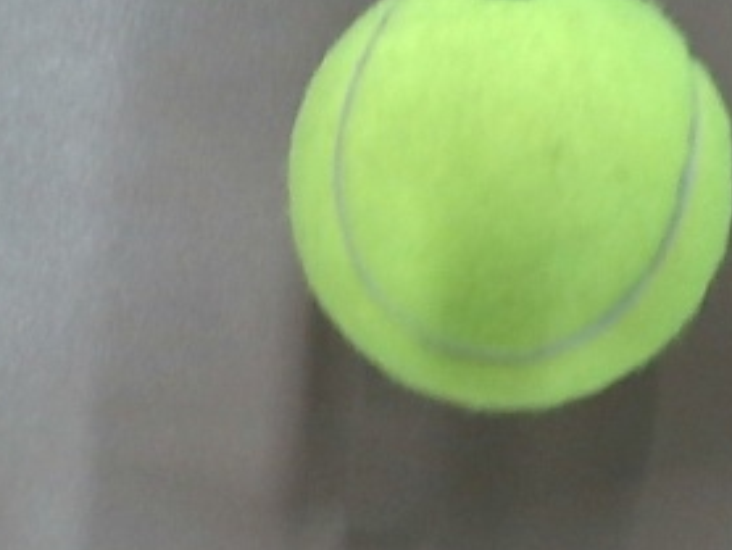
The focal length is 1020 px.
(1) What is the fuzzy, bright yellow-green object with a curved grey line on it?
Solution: A tennis ball
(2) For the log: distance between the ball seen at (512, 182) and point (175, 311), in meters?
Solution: 0.073
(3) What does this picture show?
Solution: A bright yellow-green tennis ball with a curved pale seam is seen against a plain, blurry grey-brown surface.
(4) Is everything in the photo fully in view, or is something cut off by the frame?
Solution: The round object is slightly cut off at the top edge of the frame.
